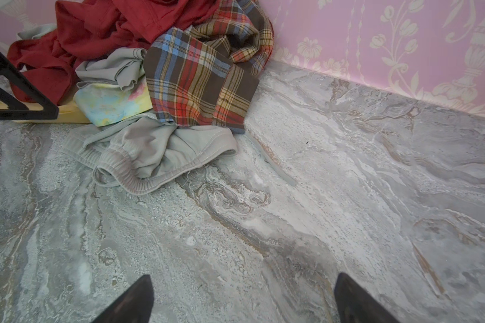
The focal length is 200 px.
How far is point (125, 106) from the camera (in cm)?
30.8
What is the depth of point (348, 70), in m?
0.420
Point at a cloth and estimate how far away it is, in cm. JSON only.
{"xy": [108, 104], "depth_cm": 31.6}
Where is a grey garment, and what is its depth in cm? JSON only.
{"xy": [141, 152], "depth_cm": 25.6}
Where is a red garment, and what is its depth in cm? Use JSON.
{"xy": [100, 26], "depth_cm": 32.2}
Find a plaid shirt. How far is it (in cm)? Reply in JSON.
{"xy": [204, 63], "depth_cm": 29.0}
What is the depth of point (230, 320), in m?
0.192
